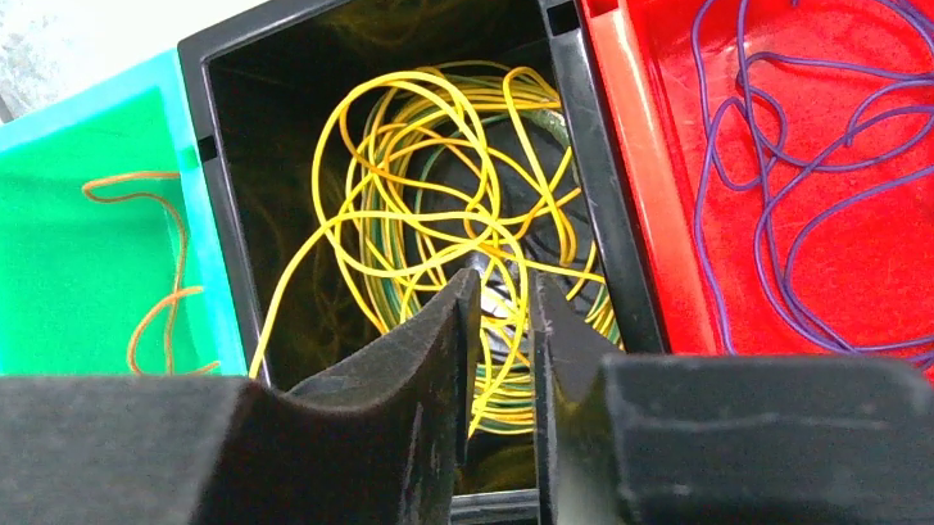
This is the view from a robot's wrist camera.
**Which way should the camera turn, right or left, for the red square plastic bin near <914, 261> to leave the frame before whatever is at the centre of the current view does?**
left

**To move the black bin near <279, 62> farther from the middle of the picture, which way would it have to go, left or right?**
left

